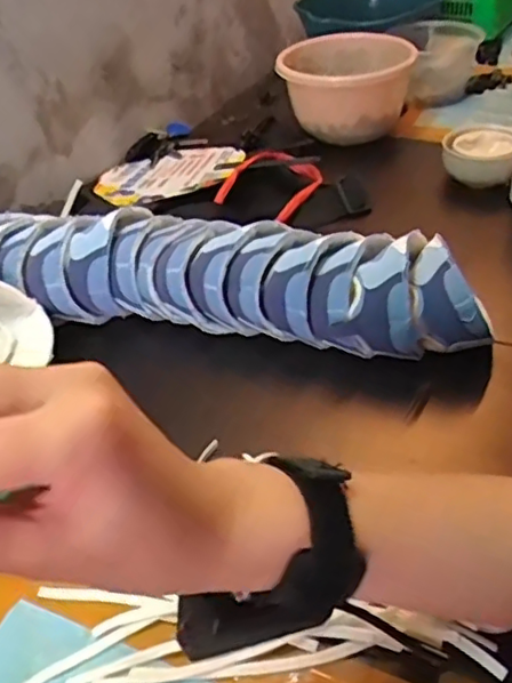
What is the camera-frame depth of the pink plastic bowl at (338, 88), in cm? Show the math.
Edges: (274, 65), (415, 65)
True span across the line of sight ≈ 19.0 cm
Span in the image = 415 − 274 = 141 px
Focal length ≈ 680 px
Depth = focal length × true span / span in the image = 680 × 19.0 / 141 = 91.6 cm
